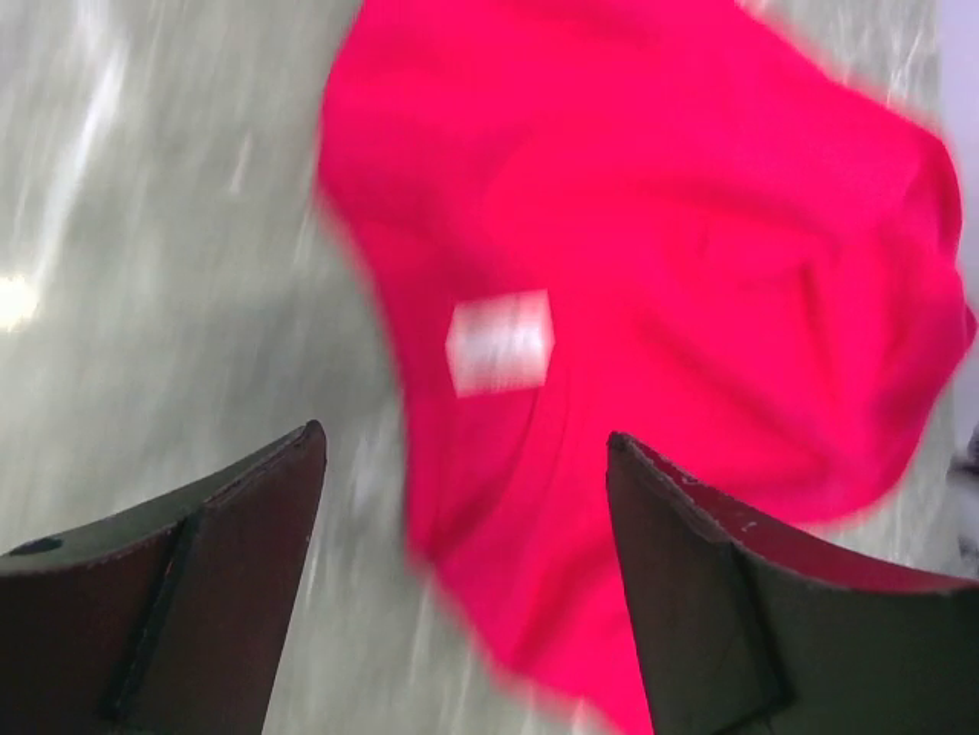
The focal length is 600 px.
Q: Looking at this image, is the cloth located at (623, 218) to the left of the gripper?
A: No.
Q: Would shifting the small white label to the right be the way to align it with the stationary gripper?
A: No.
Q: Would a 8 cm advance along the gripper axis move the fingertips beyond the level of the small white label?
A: No.
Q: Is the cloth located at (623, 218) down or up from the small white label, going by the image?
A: Up.
